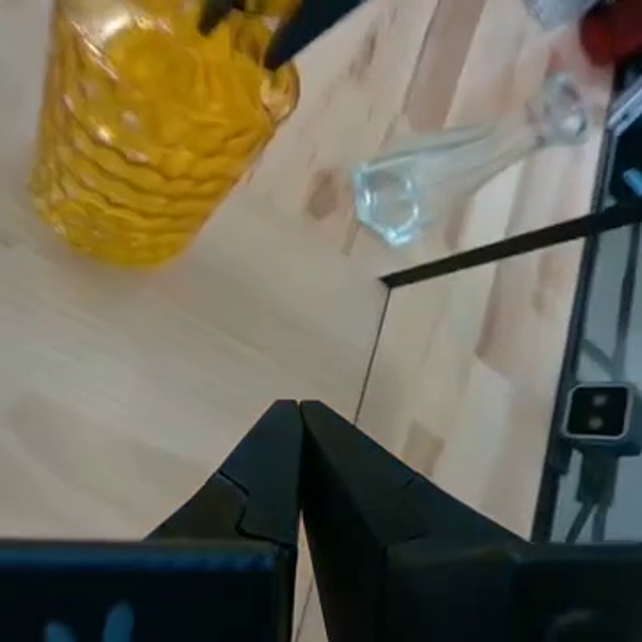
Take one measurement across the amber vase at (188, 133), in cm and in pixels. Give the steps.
True span ≈ 7.0 cm
Edge pixels: (40, 133), (275, 133)
Span in pixels = 275 - 40 = 235 px
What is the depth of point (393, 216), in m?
0.38
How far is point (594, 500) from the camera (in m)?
0.40
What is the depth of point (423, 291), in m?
0.39
